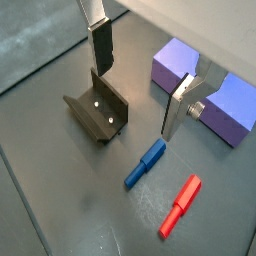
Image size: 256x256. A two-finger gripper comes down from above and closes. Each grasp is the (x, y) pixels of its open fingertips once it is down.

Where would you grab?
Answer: [[137, 155], [153, 175]]

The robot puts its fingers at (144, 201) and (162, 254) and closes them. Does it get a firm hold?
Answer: No

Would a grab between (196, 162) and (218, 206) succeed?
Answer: No

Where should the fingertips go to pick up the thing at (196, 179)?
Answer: [[169, 194], [189, 220]]

